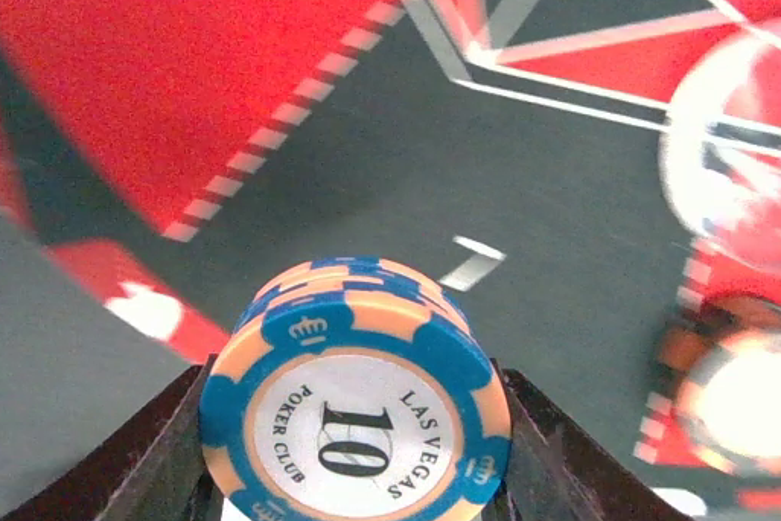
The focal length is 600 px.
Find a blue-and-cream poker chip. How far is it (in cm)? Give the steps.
Position in the image: (357, 422)
Edge pixels: (201, 405), (506, 405)
Size in the image = 506 - 201 = 305 px
Physical size ≈ 3.9 cm
Depth = focal length × physical size / size in the image = 600 × 3.9 / 305 = 7.7 cm
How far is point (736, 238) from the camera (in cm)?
14.7
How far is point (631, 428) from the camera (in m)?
0.161
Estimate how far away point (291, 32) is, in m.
0.132
